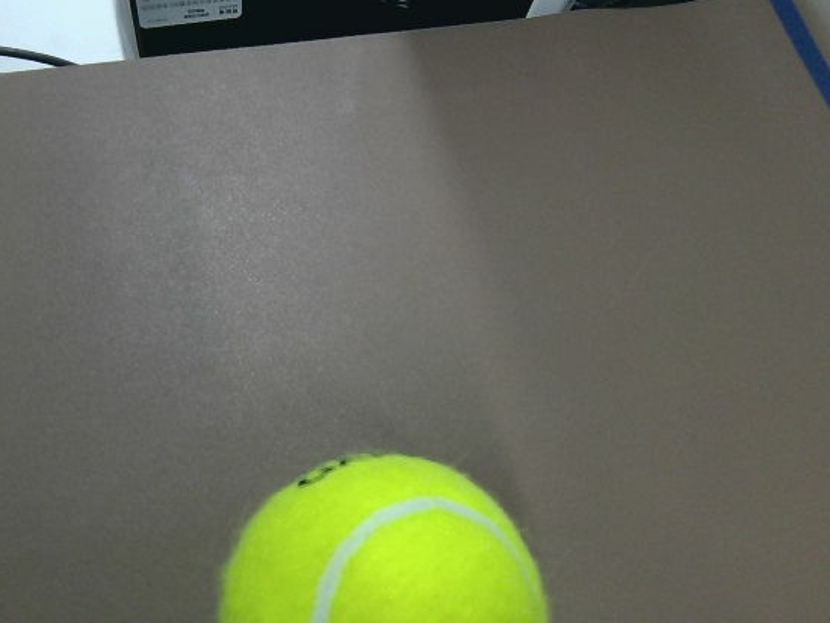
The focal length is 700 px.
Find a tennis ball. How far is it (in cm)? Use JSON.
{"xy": [392, 539], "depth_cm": 12.7}
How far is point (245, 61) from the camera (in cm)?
25.4
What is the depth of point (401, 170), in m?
0.242
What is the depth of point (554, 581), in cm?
19.0
